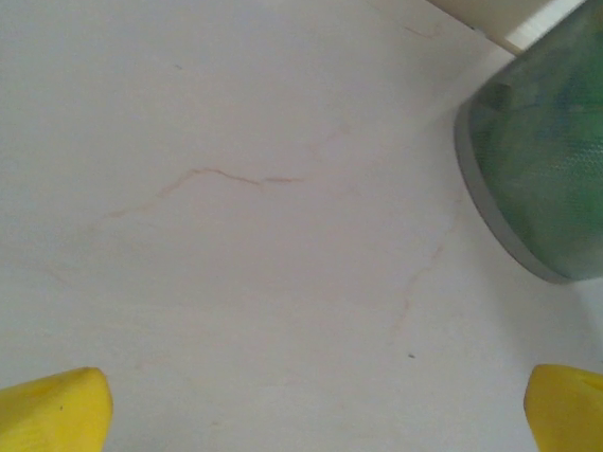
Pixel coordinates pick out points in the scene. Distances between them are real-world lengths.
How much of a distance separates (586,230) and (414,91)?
0.18 meters

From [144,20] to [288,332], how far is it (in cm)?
20.3

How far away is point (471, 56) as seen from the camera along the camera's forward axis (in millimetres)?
466

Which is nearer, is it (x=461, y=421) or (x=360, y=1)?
(x=461, y=421)

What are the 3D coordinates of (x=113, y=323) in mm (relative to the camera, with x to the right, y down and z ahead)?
(-81, 42, 181)

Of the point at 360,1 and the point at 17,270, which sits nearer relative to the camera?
the point at 17,270

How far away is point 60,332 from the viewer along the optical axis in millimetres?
170

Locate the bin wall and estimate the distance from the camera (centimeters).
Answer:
[564,160], 28.6 centimeters

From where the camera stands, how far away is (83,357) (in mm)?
171

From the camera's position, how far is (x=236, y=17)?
29.5 cm

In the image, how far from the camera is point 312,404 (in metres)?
0.21

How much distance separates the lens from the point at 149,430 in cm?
17.2

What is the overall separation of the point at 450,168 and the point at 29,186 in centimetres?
30.6

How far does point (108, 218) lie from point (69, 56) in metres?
0.09

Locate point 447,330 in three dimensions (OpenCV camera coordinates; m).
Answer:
(0.100, 0.072, 0.282)

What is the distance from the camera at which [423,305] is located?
0.28 metres

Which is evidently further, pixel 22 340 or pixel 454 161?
pixel 454 161

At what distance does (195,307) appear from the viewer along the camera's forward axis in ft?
0.66
